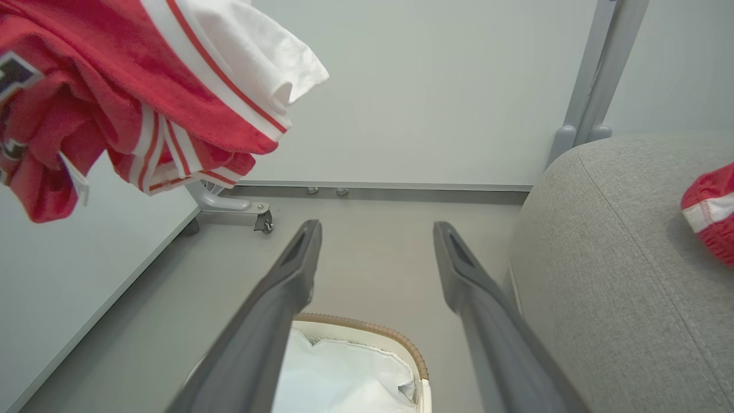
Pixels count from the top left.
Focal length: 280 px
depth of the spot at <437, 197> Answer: 79.2 cm
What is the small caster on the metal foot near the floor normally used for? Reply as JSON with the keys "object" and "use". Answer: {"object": "caster", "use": "letting the thing it is attached to roll across the floor"}
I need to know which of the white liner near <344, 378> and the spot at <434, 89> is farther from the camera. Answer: the spot at <434, 89>
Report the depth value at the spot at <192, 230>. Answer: 79.6 cm
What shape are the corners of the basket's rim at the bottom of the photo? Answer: The corners of the basket's rim are rounded.
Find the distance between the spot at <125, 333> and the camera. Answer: 58.2 cm
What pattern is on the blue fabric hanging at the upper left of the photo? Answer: The fabric at the upper left is red and white rather than blue, and it has stripes.
